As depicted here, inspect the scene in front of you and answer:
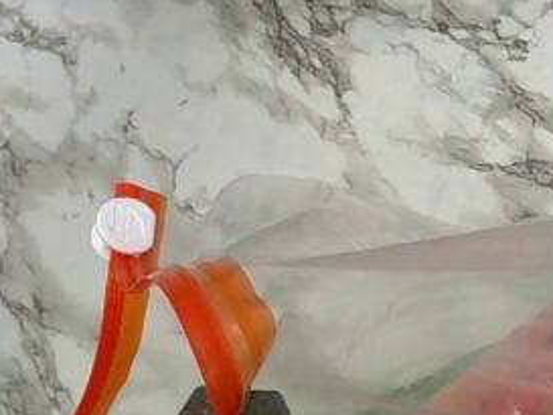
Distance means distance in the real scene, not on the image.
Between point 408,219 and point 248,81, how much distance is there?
0.427 feet

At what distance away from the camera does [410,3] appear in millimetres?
463

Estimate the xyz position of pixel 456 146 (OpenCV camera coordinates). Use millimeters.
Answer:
(85, -28, 420)

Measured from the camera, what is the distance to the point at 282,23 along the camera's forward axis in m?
0.49

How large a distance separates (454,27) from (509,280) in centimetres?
13.9

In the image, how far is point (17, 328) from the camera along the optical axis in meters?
0.49

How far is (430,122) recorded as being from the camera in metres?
0.43

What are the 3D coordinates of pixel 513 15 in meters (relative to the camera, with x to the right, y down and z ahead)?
(0.115, -0.092, 0.435)

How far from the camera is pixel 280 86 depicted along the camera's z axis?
48.0 centimetres

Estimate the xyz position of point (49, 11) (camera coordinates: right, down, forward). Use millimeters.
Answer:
(-147, -126, 583)

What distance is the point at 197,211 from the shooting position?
0.47 m

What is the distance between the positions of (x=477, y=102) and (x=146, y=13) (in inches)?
8.70

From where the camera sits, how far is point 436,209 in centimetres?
41.2

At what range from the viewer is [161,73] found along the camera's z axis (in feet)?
1.71

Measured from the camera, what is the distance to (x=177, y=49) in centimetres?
52.1

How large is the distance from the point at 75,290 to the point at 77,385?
0.06 meters

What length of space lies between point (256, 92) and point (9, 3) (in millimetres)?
220
